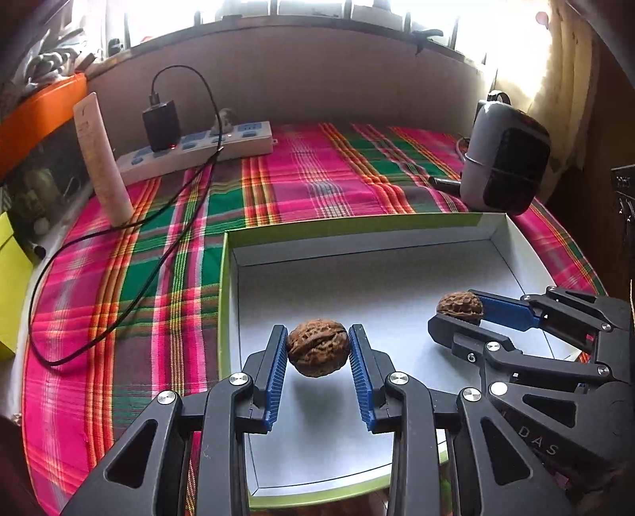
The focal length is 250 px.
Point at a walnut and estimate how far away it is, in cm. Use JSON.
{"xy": [318, 348], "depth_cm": 10.3}
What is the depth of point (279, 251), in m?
0.162
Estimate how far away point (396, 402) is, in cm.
7.0
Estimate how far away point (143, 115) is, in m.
0.209
